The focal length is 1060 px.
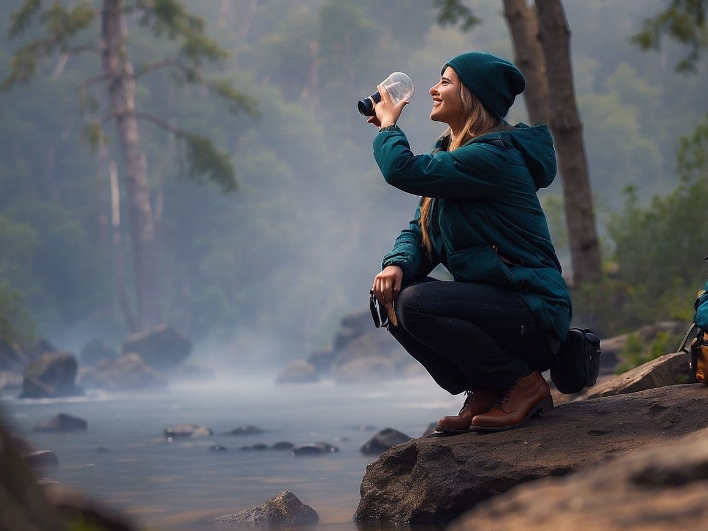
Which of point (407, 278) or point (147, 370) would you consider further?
point (147, 370)

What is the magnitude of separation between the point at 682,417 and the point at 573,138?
6.17 m

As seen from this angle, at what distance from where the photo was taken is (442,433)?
4.17 m

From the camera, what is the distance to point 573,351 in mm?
4041

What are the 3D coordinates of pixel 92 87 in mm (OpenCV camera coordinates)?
(-13450, -9173, 54007)

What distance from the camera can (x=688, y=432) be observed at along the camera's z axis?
3762 millimetres

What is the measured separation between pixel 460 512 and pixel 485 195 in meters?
1.14

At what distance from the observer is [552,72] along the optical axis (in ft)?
31.8

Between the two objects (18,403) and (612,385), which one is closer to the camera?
(612,385)

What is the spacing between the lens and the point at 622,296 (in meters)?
12.0

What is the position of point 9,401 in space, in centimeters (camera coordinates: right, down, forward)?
(-599, 236, 1827)

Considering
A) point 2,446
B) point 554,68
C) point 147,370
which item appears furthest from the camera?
point 147,370

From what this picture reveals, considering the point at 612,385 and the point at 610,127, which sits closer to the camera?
the point at 612,385

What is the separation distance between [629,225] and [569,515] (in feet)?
40.4

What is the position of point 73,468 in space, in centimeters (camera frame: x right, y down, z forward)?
(-182, 132, 684)

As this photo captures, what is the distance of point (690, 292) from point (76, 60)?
157 ft

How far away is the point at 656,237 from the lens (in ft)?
44.5

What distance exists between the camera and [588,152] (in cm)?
5516

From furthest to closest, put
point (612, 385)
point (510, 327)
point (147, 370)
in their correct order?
1. point (147, 370)
2. point (612, 385)
3. point (510, 327)

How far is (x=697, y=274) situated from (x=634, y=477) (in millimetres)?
11663

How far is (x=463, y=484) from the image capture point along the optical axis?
376 cm

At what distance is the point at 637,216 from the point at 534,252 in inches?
400

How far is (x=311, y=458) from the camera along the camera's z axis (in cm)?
721
